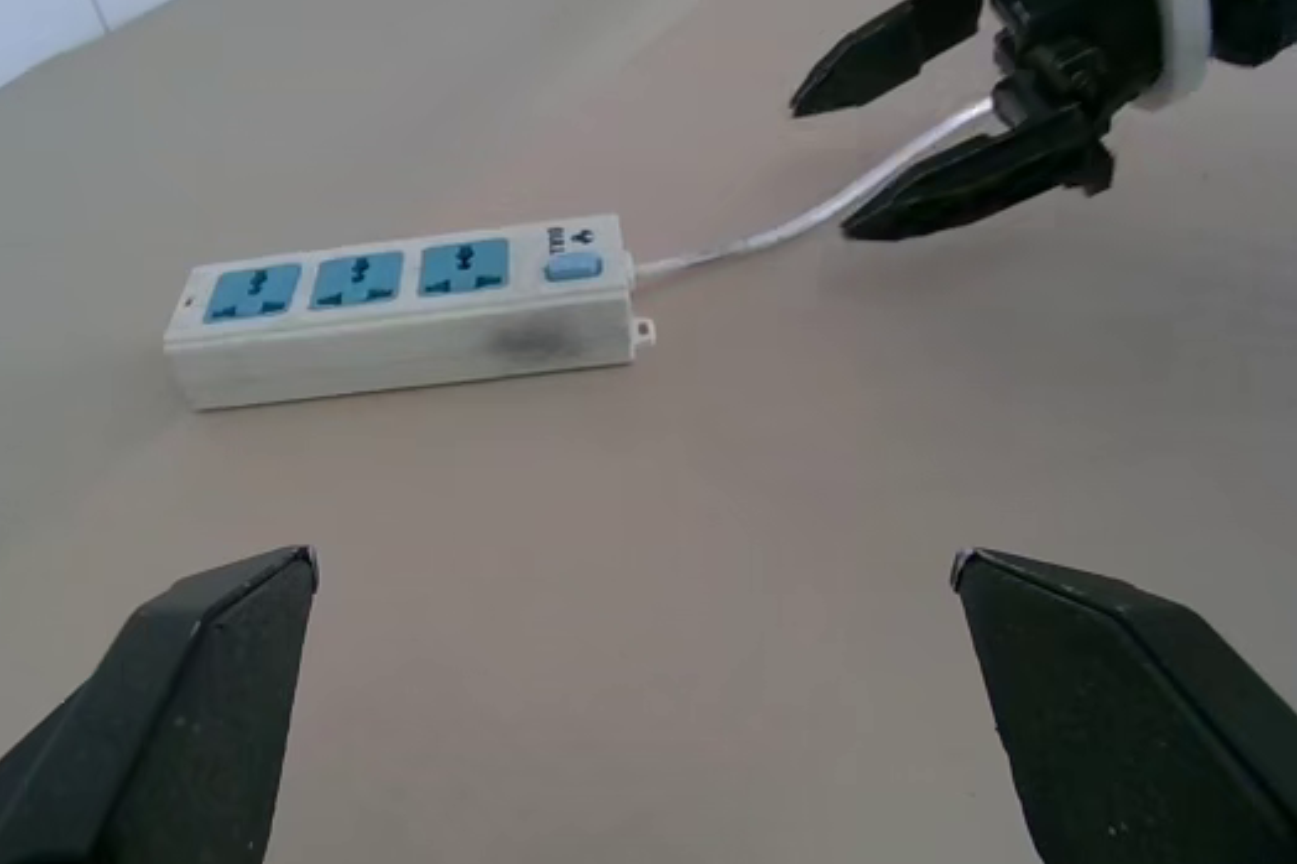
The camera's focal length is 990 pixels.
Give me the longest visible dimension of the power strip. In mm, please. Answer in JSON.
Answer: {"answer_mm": 172}
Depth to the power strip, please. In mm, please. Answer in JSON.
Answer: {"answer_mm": 353}
